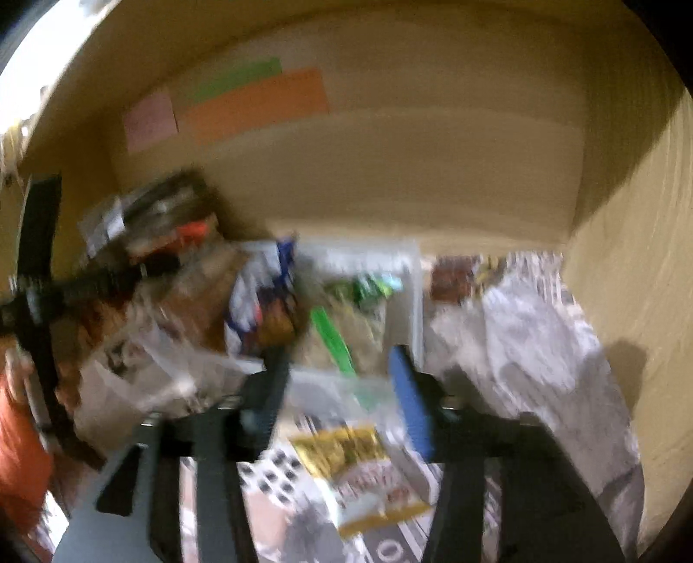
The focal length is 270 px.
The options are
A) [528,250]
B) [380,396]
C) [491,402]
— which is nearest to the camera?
[380,396]

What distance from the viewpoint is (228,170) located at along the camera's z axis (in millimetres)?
332

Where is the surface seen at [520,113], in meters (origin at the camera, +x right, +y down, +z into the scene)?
(0.197, -0.190, 0.195)

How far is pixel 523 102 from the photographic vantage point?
185 millimetres

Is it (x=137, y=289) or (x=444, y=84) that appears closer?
(x=137, y=289)

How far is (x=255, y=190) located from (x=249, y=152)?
56mm

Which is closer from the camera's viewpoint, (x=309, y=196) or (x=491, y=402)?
(x=491, y=402)

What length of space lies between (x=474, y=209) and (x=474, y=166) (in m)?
0.055

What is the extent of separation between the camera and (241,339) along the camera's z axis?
0.184 m

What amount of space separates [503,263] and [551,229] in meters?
0.087

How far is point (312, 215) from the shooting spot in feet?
1.155

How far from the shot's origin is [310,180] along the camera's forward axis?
320mm

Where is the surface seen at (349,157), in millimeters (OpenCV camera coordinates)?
(12, -153, 289)

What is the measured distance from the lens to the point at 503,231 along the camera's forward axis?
292 millimetres

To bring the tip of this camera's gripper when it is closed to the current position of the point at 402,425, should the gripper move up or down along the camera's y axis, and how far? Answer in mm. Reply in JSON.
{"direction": "down", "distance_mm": 67}

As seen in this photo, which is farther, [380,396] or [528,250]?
[528,250]

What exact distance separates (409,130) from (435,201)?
9.1 cm

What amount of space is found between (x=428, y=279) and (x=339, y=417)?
202 millimetres

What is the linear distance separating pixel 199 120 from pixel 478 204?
388 millimetres

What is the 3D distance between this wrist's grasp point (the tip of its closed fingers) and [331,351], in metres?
0.031

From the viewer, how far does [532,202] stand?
254mm

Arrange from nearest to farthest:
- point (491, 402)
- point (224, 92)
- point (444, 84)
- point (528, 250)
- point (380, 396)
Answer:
point (380, 396) → point (491, 402) → point (444, 84) → point (224, 92) → point (528, 250)

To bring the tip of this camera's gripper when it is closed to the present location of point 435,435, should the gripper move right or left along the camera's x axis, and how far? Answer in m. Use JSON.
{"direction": "right", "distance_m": 0.025}

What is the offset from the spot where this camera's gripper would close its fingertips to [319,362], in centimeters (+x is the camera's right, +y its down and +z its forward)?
(-1.4, 1.2, 4.3)

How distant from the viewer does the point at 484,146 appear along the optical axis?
0.774ft

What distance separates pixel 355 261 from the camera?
364mm

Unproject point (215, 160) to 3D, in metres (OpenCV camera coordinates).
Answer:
(-0.178, -0.184, 0.325)
